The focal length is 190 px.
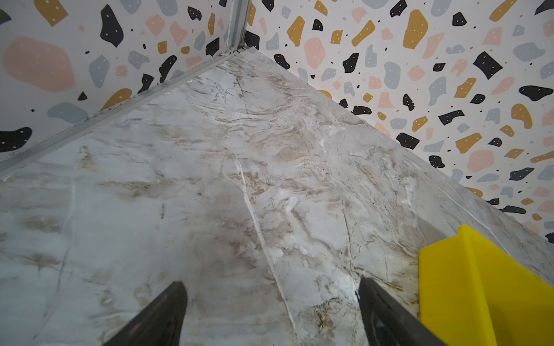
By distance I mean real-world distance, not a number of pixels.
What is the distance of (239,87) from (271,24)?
208 mm

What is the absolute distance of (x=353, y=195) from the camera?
12.48 inches

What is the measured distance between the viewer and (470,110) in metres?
0.44

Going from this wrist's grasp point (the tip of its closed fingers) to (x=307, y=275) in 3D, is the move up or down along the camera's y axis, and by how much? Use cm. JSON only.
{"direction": "down", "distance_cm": 5.2}

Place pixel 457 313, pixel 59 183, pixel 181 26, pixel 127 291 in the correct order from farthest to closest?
pixel 181 26 → pixel 457 313 → pixel 59 183 → pixel 127 291

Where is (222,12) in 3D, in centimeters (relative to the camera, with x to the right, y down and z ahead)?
(-11.1, -33.4, 41.7)

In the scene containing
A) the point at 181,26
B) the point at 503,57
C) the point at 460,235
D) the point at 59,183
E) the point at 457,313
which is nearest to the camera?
the point at 59,183

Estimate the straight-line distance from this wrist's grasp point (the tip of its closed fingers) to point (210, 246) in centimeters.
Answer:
12.3

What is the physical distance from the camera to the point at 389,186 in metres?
0.37

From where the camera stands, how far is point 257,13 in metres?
0.45

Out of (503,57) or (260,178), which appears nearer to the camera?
(260,178)

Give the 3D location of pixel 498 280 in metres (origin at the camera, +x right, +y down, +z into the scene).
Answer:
(0.315, 0.134, 0.271)

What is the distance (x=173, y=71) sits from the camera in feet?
1.25

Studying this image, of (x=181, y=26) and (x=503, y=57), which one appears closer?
(x=181, y=26)

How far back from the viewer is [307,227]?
25.2 centimetres

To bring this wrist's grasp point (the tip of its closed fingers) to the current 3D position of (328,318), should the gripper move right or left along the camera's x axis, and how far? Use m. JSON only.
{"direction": "right", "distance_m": 0.057}

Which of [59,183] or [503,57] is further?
[503,57]

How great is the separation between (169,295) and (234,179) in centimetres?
17.6

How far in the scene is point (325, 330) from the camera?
0.638ft

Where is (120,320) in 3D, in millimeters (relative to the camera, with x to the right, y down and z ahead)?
(-117, 101, 147)

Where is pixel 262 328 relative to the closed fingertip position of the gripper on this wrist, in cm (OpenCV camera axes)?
(-1.1, 7.8, 8.2)

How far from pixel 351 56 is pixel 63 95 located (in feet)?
1.67

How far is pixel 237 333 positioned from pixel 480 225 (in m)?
0.53

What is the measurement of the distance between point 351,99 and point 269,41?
0.25 m

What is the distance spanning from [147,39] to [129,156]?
19.7cm

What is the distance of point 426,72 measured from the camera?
420 millimetres

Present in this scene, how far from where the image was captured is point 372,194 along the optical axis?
1.103 feet
